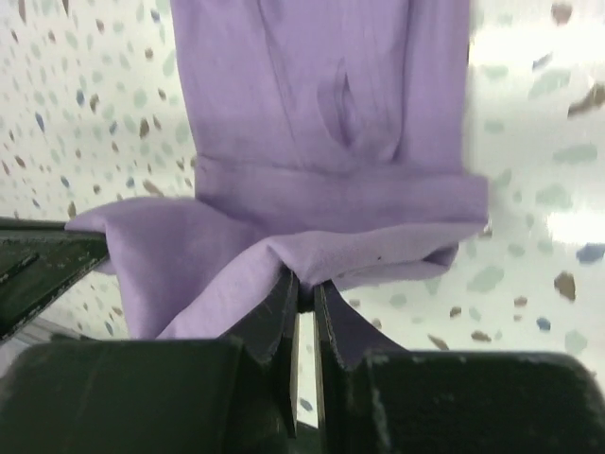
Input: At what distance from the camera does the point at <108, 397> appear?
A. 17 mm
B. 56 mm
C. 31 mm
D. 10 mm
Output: C
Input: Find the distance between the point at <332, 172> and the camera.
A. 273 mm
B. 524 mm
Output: A
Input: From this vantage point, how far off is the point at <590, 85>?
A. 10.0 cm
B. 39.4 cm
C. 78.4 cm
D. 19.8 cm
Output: D
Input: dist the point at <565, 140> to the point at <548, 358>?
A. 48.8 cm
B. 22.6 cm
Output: B
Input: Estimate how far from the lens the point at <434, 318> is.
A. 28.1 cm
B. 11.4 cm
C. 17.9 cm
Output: A
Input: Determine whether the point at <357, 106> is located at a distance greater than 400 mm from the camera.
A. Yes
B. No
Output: B
